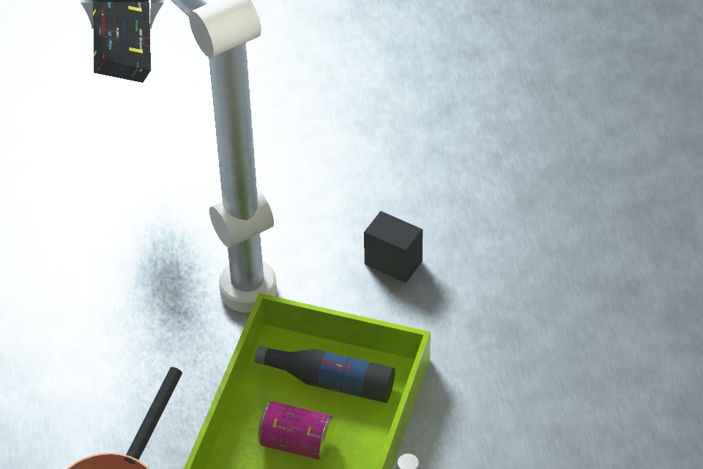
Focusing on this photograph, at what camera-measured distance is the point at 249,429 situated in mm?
3284

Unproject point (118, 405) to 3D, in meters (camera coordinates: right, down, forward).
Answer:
(-0.386, 0.284, 3.324)

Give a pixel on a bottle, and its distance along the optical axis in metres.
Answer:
(332, 371), 3.288 metres

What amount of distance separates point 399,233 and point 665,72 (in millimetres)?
700

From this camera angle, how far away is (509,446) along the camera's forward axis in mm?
3254

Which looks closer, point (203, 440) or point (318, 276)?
point (203, 440)

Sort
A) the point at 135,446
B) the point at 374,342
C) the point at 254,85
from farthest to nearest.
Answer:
the point at 254,85, the point at 374,342, the point at 135,446

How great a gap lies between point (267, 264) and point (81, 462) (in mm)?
528

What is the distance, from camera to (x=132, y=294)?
11.411 ft

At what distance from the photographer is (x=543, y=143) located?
3.692 m

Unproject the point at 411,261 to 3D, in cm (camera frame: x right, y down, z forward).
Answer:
(10.5, 4.7, 346.4)

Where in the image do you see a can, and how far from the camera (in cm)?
(296, 430), 319.7 cm

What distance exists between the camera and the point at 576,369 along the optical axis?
131.99 inches

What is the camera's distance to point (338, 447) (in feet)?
10.684

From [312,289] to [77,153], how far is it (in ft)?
1.804

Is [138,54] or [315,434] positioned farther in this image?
[138,54]

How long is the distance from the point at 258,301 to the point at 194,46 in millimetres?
715

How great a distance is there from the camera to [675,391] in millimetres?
3319

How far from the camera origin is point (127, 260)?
352.8 cm
